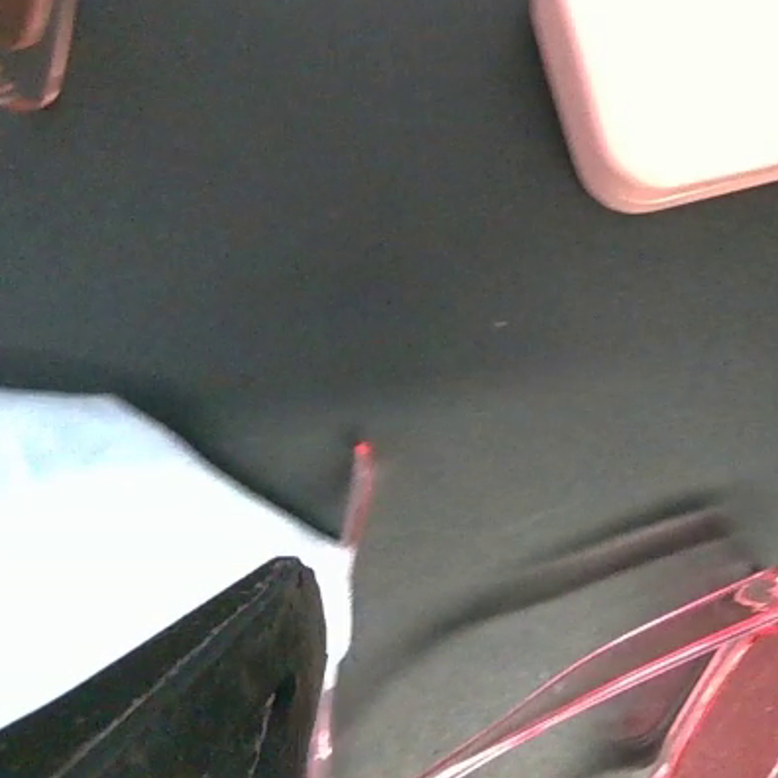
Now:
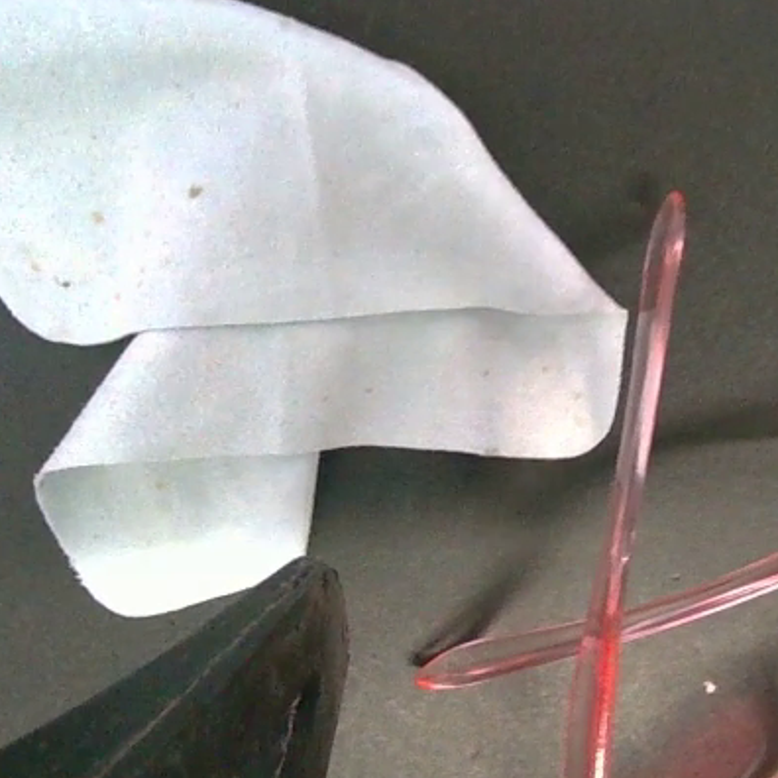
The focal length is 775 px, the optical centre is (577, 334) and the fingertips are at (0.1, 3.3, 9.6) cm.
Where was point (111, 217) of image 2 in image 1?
out of view
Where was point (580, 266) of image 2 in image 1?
[295, 519]
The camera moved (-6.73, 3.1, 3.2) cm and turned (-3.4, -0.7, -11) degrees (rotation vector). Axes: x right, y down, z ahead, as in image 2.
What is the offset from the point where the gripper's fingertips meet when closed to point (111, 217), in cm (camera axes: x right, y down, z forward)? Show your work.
Same point in image 1: out of view, so can't triangulate
Depth ≈ 12.2 cm
Right of the camera = (x − centre x) × depth ÷ focal length = (111 − 577) × 12.2 ÷ 775 = -7.3 cm
Down from the camera = (y − centre y) × depth ÷ focal length = (217 − 334) × 12.2 ÷ 775 = -1.8 cm
From the fingertips = (right, down, depth) − fingertips = (-7.3, -1.8, 12.2) − (0.1, 3.3, 9.6) = (-7.4, -5.1, 2.6) cm
Would the fingertips close on that exact spot? no
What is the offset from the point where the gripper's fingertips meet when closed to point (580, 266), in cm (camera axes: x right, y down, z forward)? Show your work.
Same point in image 1: (295, 519)
Lens distortion: small
With the camera's turn undone = (295, 519) rotated by (3.4, 0.7, 11) degrees = (283, 415)
Disparity in x = 283 − 580 = -297 px
Pixels from centre = 283 − 577 = -294 px
Depth = (focal length × move right − pixels from centre × move ahead) ÷ disparity = (775 × (-6.73) − (-294) × 3.2) ÷ (-297) = (-5215.75 − (-940.8)) ÷ (-297) = -4274.95 ÷ (-297) = 14.4 cm
Right of the camera = (x − centre x) × depth ÷ focal length = (580 − 577) × 14.4 ÷ 775 = 0.1 cm
Down from the camera = (y − centre y) × depth ÷ focal length = (266 − 334) × 14.4 ÷ 775 = -1.3 cm
From the fingertips = (right, down, depth) − fingertips = (0.1, -1.3, 14.4) − (0.1, 3.3, 9.6) = (0.0, -4.6, 4.8) cm
Would the fingertips close on that exact spot? no
